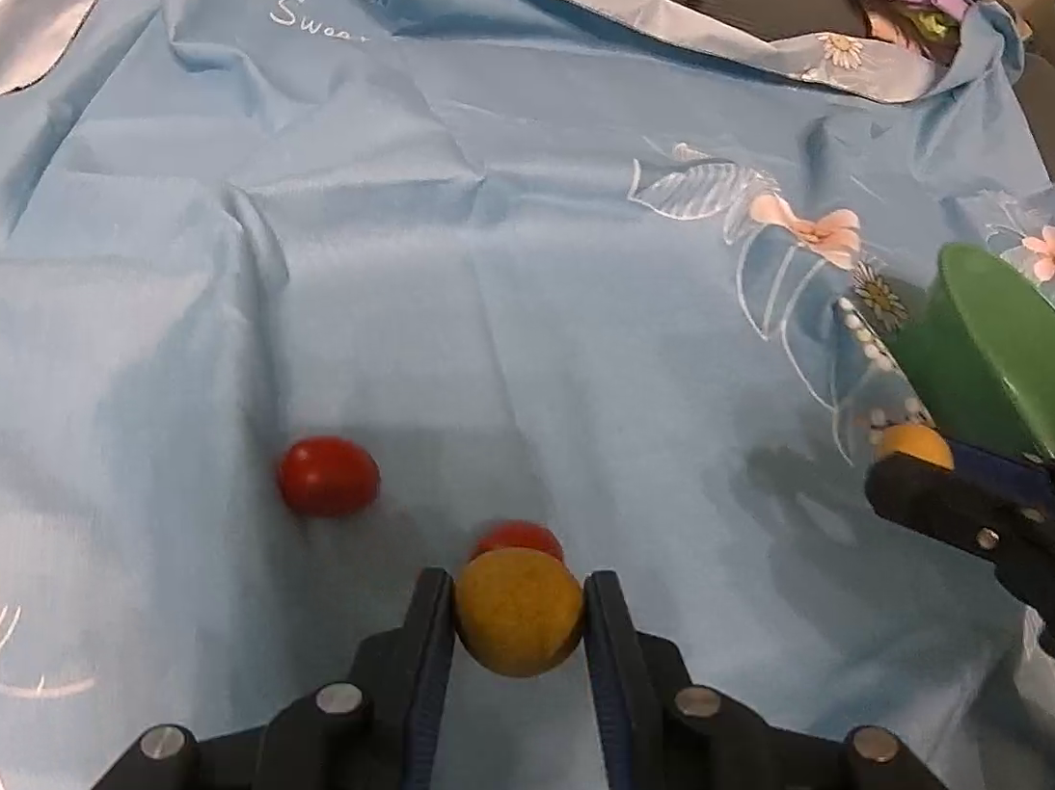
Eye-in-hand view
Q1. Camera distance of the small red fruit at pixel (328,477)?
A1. Approximately 16.4 cm.

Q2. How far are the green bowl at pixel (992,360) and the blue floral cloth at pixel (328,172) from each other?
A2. Approximately 30.1 cm.

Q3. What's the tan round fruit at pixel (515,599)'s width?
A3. Approximately 2.3 cm.

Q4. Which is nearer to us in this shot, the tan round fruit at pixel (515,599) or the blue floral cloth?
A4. The tan round fruit.

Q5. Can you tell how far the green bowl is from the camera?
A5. Approximately 19.9 cm.

